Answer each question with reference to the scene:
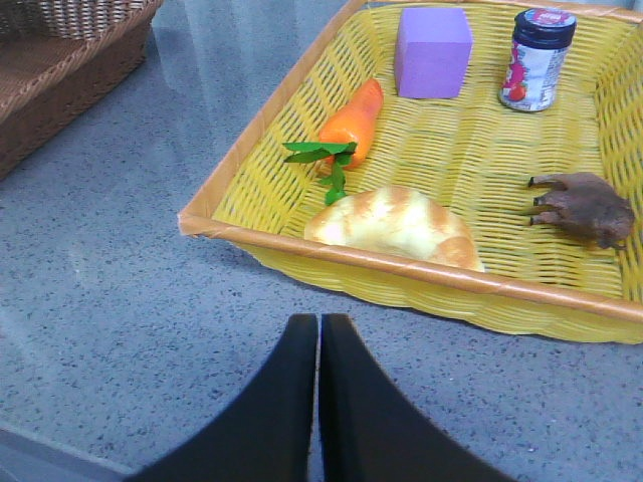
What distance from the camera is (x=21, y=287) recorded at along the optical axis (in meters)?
0.338

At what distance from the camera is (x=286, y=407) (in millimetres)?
74

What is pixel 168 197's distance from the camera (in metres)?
0.400

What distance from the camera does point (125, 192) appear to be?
40.6cm

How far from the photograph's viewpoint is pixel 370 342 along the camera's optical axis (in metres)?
0.298

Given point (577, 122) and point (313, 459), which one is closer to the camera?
point (313, 459)

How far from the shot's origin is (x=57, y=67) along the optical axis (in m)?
0.422

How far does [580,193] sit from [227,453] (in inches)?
13.09

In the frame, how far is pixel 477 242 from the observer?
343mm

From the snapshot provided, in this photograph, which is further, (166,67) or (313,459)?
(166,67)

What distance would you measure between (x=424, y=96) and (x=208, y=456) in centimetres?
45.7

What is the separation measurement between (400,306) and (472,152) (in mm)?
183

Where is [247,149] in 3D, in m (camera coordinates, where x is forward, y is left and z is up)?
(0.320, 0.046, 0.052)

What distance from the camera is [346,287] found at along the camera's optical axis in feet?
0.970

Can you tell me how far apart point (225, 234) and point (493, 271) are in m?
0.176

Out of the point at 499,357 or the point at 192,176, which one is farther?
the point at 192,176

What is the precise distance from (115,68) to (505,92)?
384 mm

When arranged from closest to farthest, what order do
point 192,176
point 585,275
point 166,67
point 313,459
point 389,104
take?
point 313,459
point 585,275
point 192,176
point 389,104
point 166,67

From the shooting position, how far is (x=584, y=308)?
22.2 cm

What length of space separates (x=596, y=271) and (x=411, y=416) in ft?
0.962

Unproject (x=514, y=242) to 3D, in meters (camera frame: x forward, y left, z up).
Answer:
(0.341, -0.135, -0.009)

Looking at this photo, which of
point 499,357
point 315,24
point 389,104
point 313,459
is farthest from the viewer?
point 315,24

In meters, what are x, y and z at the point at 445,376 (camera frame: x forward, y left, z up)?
(0.280, -0.072, -0.083)
